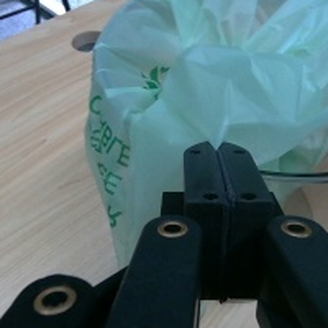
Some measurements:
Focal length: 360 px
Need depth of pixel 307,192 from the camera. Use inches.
~12.0in
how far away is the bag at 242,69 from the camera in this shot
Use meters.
~0.140m
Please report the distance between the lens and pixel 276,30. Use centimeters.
~17.2cm
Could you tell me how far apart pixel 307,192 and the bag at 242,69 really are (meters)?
~0.201m
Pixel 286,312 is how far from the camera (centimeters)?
~6.9cm
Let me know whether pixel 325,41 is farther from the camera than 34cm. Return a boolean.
False
